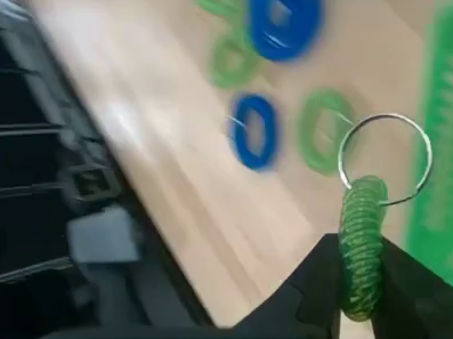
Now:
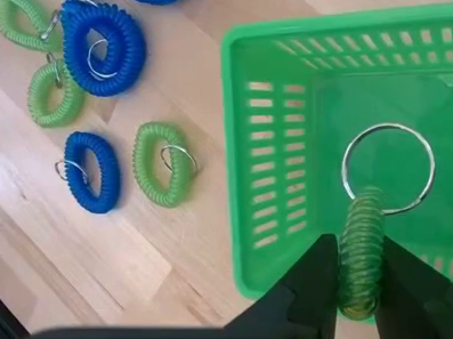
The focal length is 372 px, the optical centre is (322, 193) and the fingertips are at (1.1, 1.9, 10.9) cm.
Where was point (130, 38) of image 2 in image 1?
[310, 8]
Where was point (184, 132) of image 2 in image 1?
[348, 104]
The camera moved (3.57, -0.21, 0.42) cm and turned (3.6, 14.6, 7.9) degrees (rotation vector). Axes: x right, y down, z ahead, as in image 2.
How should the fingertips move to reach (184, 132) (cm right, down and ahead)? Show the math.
Same point in image 1: (348, 104)
Lens distortion: small
Corrected for the turn = (348, 104) rotated by (-3.6, -14.6, -7.9) degrees = (242, 131)
Disparity in x = 242 - 184 = 58 px
Pixels from centre = 242 - 322 = -80 px
Depth = (focal length · move right - pixels from centre · move ahead) / disparity = (372 · 3.57 - (-80) · 0.42) / 58 = (1328.04 - (-33.6)) / 58 = 1361.64 / 58 = 23.5 cm
Right of the camera = (x - centre x) · depth / focal length = (184 - 322) · 23.5 / 372 = -8.7 cm
Down from the camera = (y - centre y) · depth / focal length = (132 - 193) · 23.5 / 372 = -3.9 cm
From the fingertips = (right, down, depth) - fingertips = (-8.7, -3.9, 23.5) - (1.1, 1.9, 10.9) = (-9.8, -5.8, 12.6) cm
Between the fingers? no
